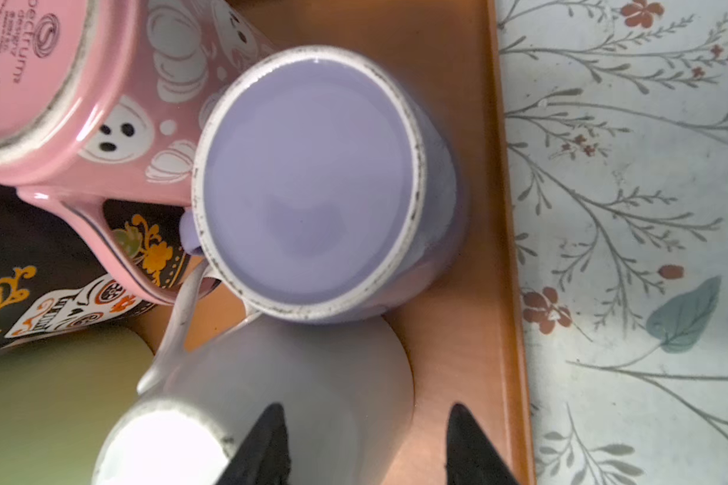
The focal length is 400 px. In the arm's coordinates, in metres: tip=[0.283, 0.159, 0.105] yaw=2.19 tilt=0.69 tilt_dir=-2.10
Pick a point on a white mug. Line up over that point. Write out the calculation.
White mug: pixel (311, 407)
Where the gripper would land: (426, 348)
Offset right in the picture ≈ -0.022 m
Offset up in the picture ≈ -0.003 m
Picture right, in the arm's axes = (cos(yaw), sin(yaw)) = (cos(2.19), sin(2.19)) = (-0.580, 0.814)
Picture up, in the arm's axes = (-sin(yaw), cos(yaw)) = (-0.814, -0.580)
Move = offset right * picture right + offset up * picture up = -0.022 * (-0.580, 0.814) + (-0.003) * (-0.814, -0.580) = (0.015, -0.016) m
New position = tip + move = (0.283, 0.159) + (0.015, -0.016) = (0.298, 0.143) m
Distance to move = sqrt(0.015^2 + (-0.016)^2) = 0.022 m
Lined up before moving (within 0.02 m)? 0.022 >= 0.02, so no
